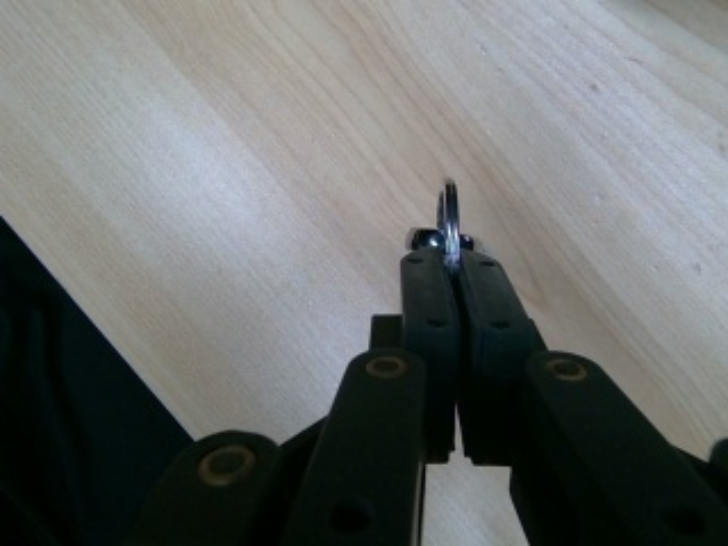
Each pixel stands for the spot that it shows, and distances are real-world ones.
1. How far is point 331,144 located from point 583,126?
Approx. 8.9 cm
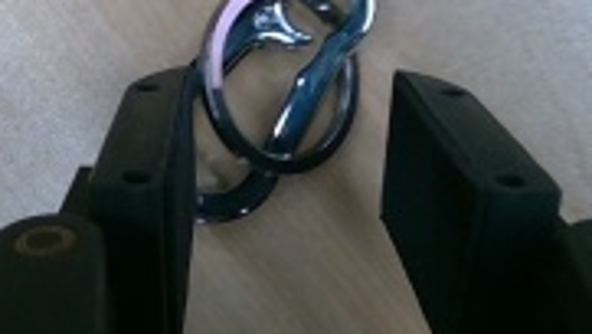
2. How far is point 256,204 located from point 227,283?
Approx. 1.4 cm
